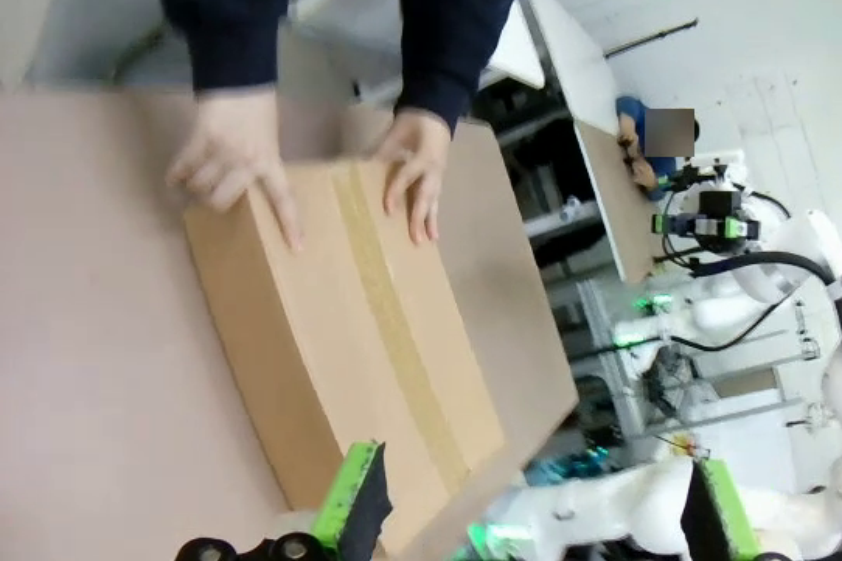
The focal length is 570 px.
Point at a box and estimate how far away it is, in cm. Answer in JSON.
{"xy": [344, 334], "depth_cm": 48.2}
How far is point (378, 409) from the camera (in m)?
0.496
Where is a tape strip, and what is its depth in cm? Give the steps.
Position in the image: (364, 238)
Edges: (345, 184), (455, 489)
Size in the image = √((455 − 345)² + (489 − 184)²) = 324 px
Physical size ≈ 32.7 cm
Depth = focal length × physical size / size in the image = 570 × 32.7 / 324 = 57.5 cm
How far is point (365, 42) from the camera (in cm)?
229.9
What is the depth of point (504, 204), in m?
1.085
